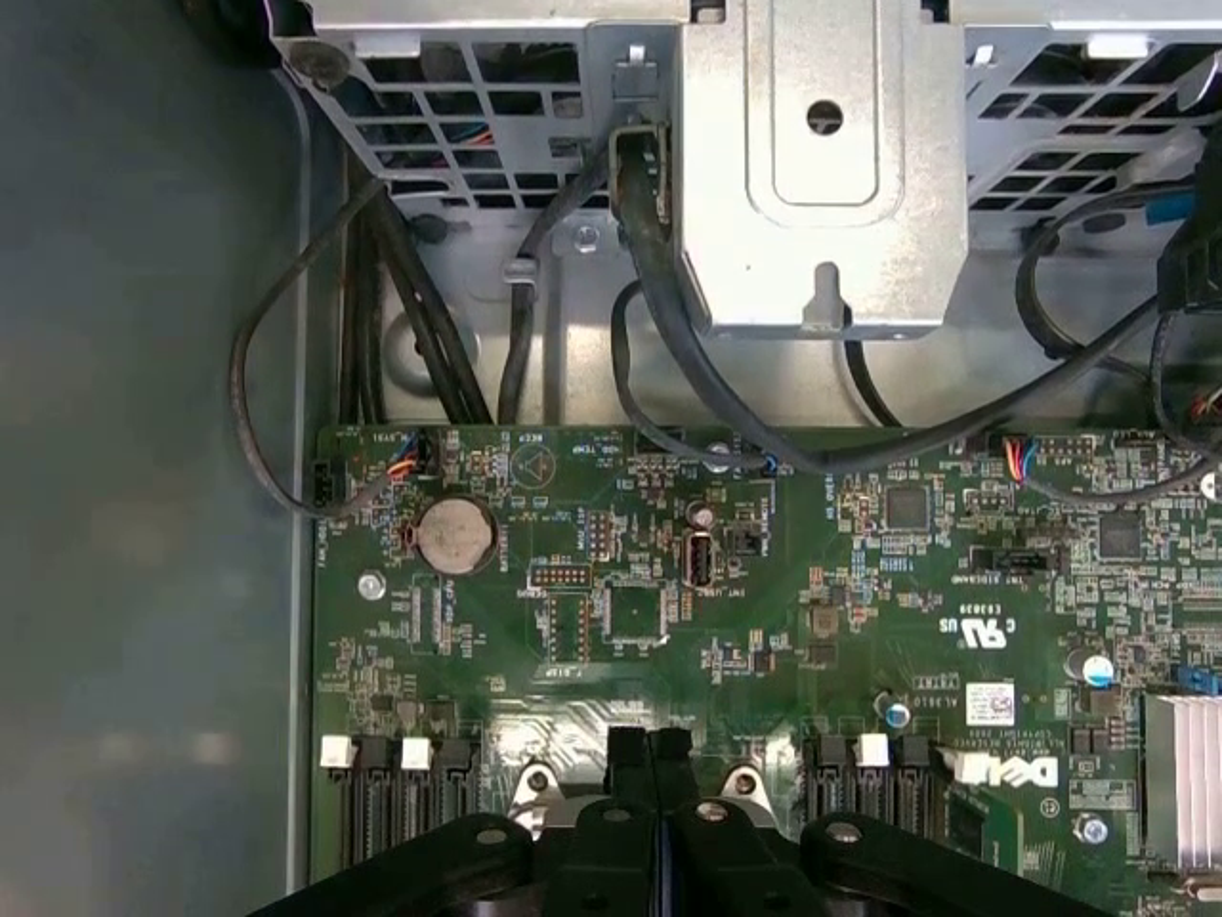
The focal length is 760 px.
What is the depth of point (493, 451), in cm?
20.9
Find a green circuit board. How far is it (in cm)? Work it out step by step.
Pixel: (642, 587)
Opposite edges: (314, 643), (1174, 682)
Apparent size = √((1174 − 314)² + (682 − 643)²) = 861 px
True size ≈ 23.4 cm
Distance from the camera = focal length × true size ÷ apparent size = 760 × 23.4 ÷ 861 = 20.7 cm
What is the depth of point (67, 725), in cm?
12.0
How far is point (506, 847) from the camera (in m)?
0.10
